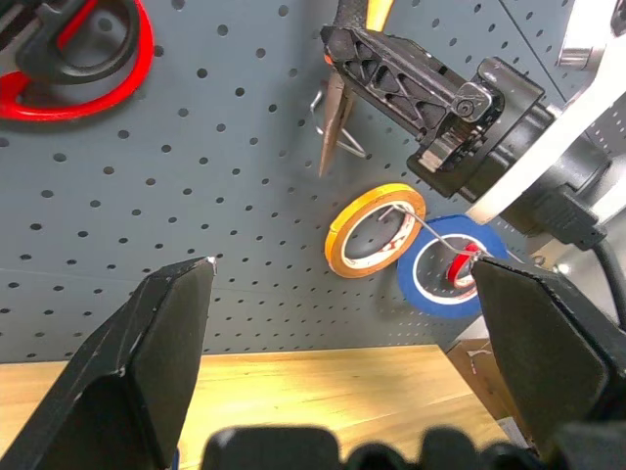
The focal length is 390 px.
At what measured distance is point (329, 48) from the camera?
17.4cm

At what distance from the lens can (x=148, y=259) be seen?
10.72 inches

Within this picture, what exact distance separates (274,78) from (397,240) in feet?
0.660

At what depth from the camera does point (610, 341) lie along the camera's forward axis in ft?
0.211

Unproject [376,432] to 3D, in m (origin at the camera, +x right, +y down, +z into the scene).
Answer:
(0.069, 0.214, 0.422)

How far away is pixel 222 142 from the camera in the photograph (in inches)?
9.25

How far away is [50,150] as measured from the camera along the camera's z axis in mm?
197

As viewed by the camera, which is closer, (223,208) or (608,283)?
(608,283)

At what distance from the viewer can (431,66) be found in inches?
6.08

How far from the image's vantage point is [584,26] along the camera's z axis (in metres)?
0.135

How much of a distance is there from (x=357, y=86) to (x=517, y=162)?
74 mm

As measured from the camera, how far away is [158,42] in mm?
185

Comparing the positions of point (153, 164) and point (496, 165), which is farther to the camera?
point (153, 164)

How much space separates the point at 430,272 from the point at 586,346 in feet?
1.307

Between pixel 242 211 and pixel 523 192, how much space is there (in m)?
0.185

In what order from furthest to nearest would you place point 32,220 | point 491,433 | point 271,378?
point 491,433 → point 271,378 → point 32,220

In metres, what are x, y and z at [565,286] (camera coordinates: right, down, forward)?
(0.051, 0.010, 0.078)

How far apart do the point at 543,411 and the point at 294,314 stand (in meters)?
0.332

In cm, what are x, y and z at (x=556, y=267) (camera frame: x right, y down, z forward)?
(10.1, 1.3, 16.0)

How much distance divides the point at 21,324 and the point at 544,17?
0.429 m

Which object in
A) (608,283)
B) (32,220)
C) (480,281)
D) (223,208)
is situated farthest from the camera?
(223,208)

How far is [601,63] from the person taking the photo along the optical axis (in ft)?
0.415
